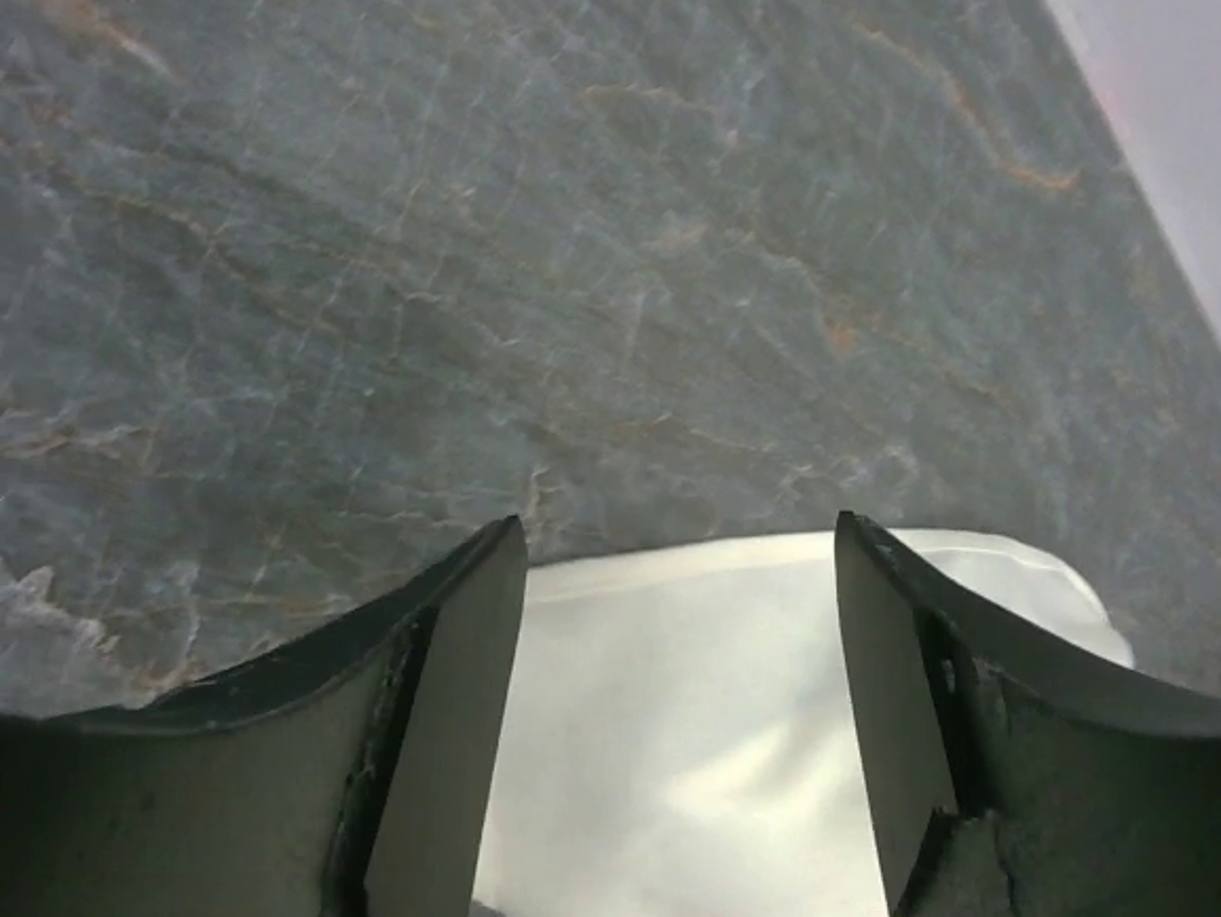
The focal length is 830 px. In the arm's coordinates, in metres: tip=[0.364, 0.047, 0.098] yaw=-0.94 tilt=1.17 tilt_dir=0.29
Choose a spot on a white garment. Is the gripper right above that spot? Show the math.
White garment: pixel (679, 801)
Where the gripper would land: (477, 553)
Offset right in the image ≈ 0.069 m
Offset up in the image ≈ -0.074 m
Image right, in the arm's axes = (cos(yaw), sin(yaw)) = (cos(-0.94), sin(-0.94)) = (0.590, -0.808)
Image up, in the arm's axes = (-sin(yaw), cos(yaw)) = (0.808, 0.590)
Move = offset right × image right + offset up × image up = 0.069 × (0.590, -0.808) + (-0.074) × (0.808, 0.590) = (-0.019, -0.099) m
Goal = tip + move = (0.364, 0.047) + (-0.019, -0.099) = (0.345, -0.052) m
Distance to move = √((-0.019)² + (-0.099)²) = 0.101 m
Lined up (within 0.02 m)? 0.101 ≥ 0.02, so no
